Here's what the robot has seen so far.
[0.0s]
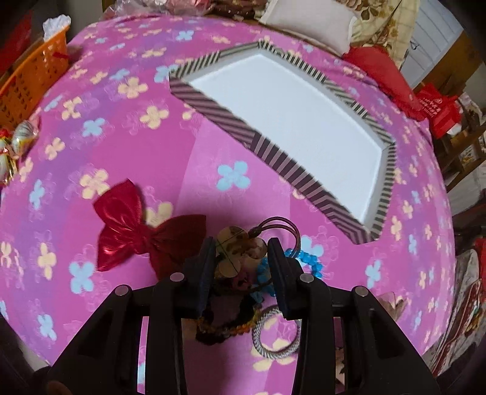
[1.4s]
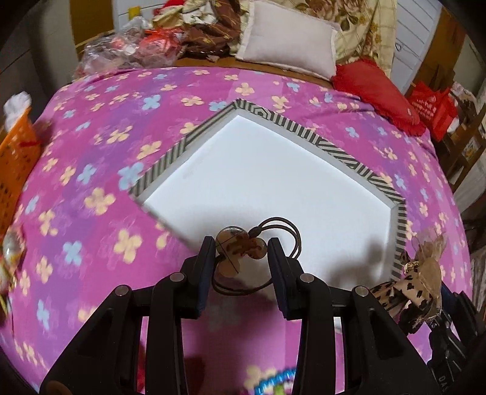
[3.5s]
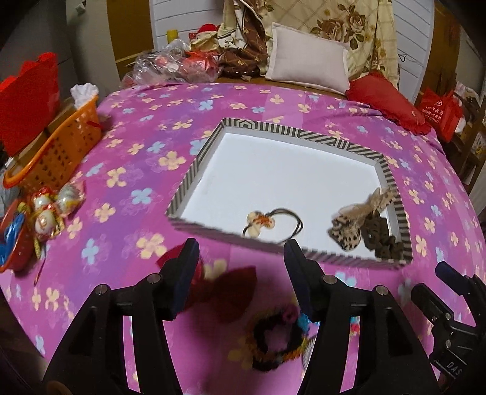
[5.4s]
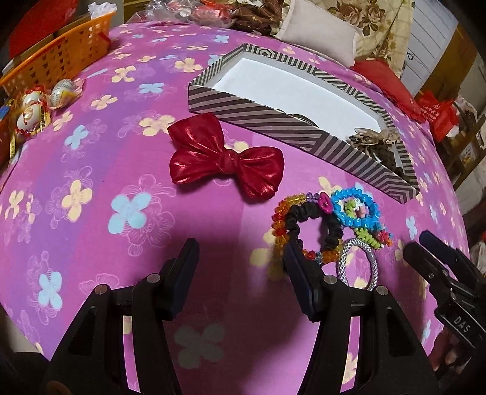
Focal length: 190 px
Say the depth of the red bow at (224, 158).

14.5 cm.

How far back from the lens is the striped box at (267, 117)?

17.2 cm.

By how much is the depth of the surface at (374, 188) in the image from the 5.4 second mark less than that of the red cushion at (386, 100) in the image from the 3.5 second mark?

30.4 cm.

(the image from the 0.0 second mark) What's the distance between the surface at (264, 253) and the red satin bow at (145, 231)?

9.9 cm.

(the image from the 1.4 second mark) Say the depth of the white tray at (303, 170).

25.9 cm.

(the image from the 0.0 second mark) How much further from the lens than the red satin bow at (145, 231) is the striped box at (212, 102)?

4.1 cm.

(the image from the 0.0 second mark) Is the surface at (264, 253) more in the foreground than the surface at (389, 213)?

Yep.

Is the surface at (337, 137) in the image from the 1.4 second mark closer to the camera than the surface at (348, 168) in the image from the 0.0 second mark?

Nope.

